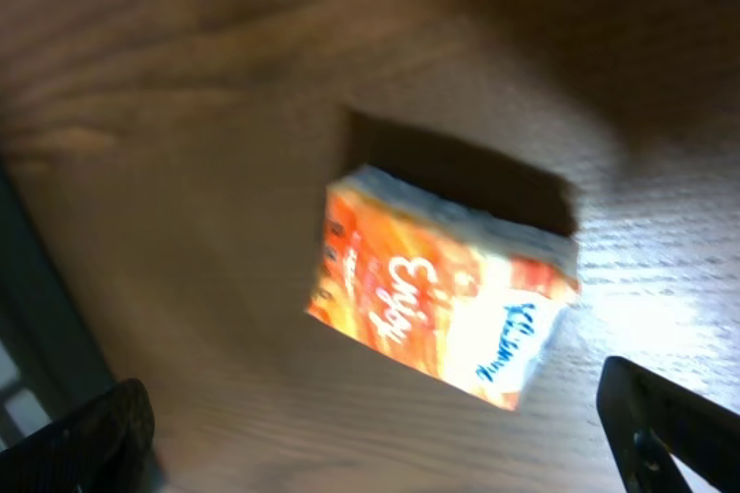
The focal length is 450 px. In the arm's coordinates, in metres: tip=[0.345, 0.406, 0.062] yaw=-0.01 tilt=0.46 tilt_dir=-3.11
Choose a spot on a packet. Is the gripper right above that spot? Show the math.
Packet: at (447, 286)
Going straight down, the gripper lands at: (417, 325)
Error right in the picture ~ 0.007 m
Error up in the picture ~ 0.014 m
Picture right, in the arm's axes = (cos(yaw), sin(yaw)) = (cos(-0.01), sin(-0.01)) = (1.000, -0.010)
Picture up, in the arm's axes = (-sin(yaw), cos(yaw)) = (0.010, 1.000)
Move = error right * picture right + error up * picture up = 0.007 * (1.000, -0.010) + 0.014 * (0.010, 1.000) = (0.007, 0.014) m
Target = tip + move = (0.345, 0.406) + (0.007, 0.014) = (0.352, 0.420) m
Length of the move = sqrt(0.007**2 + 0.014**2) = 0.016 m
Lined up (within 0.02 m)? 0.016 < 0.02, so yes
